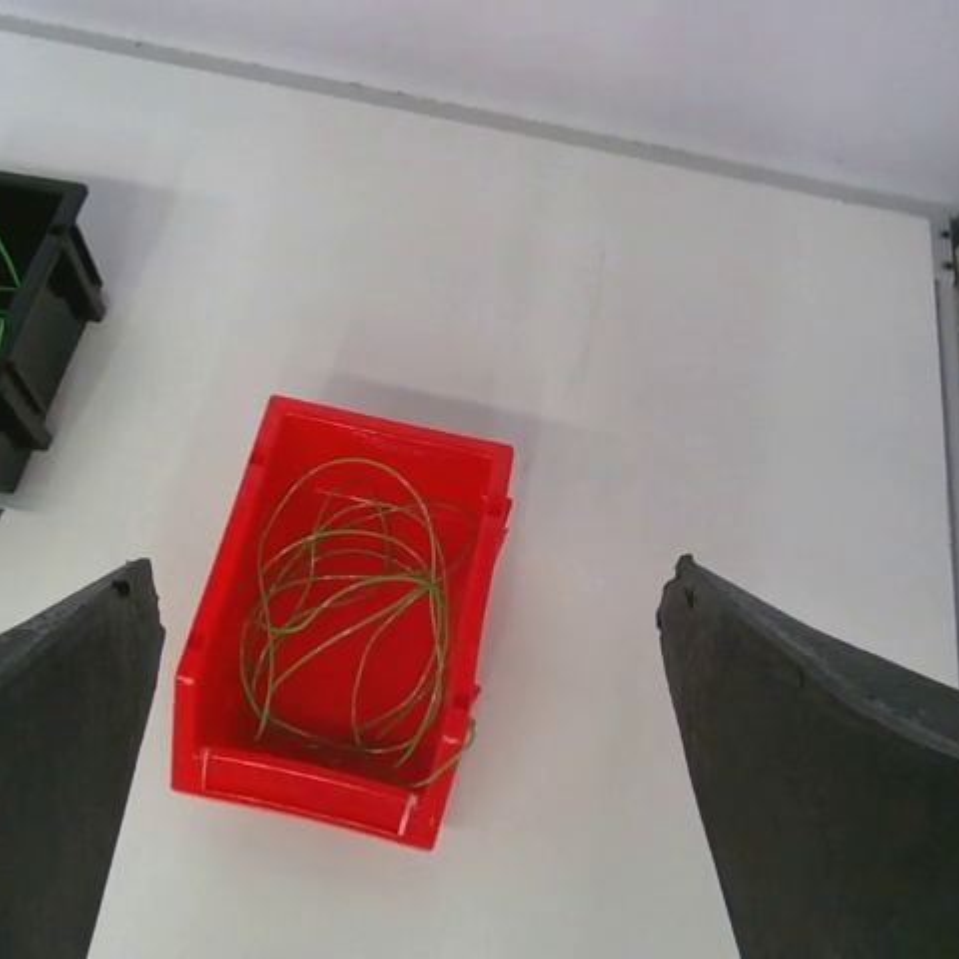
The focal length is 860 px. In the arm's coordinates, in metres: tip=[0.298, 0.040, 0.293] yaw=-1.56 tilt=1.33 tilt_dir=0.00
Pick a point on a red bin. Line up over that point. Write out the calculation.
Red bin: at (316, 790)
Spot straight below the gripper: (390, 770)
Gap right in the picture ≈ -0.031 m
Gap up in the picture ≈ -0.012 m
Picture right, in the arm's axes = (cos(yaw), sin(yaw)) = (cos(-1.56), sin(-1.56)) = (0.011, -1.000)
Picture up, in the arm's axes = (-sin(yaw), cos(yaw)) = (1.000, 0.011)
Move = gap right × picture right + gap up × picture up = -0.031 × (0.011, -1.000) + (-0.012) × (1.000, 0.011) = (-0.012, 0.031) m
Target = tip + move = (0.298, 0.040) + (-0.012, 0.031) = (0.286, 0.071) m
Length of the move = √((-0.012)² + 0.031²) = 0.033 m
Lined up already (within 0.02 m)? 0.033 ≥ 0.02, so no
